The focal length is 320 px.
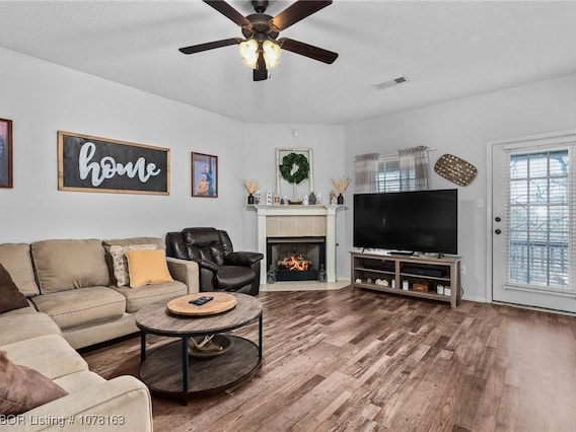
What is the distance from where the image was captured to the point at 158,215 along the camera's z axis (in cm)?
413

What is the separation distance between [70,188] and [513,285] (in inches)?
205

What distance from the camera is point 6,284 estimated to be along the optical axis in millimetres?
2331

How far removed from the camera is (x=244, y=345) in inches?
103

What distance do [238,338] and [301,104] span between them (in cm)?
318

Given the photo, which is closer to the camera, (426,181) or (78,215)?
(78,215)

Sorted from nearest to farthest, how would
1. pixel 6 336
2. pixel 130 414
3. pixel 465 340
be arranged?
pixel 130 414 < pixel 6 336 < pixel 465 340

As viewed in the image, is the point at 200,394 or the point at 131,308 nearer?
the point at 200,394

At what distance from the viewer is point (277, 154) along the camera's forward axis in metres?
5.35

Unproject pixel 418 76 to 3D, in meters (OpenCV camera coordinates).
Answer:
(1.46, -1.56, 3.51)

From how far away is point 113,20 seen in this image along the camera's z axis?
8.21 feet

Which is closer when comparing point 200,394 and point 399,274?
point 200,394

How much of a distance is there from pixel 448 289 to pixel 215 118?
13.4 feet

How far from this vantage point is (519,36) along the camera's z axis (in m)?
2.68

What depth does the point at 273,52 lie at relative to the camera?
7.41 ft

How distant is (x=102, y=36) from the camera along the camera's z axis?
8.93ft

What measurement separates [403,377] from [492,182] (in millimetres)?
2950

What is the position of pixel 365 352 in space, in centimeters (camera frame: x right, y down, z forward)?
(65, 114, 263)

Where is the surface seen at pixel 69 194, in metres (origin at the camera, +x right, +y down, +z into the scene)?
(-2.30, -0.23, 3.35)

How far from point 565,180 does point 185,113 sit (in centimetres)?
475

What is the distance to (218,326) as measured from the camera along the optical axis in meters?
2.00

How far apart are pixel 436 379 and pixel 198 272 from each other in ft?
7.97

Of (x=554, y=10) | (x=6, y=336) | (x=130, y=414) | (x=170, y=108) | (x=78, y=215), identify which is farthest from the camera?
(x=170, y=108)
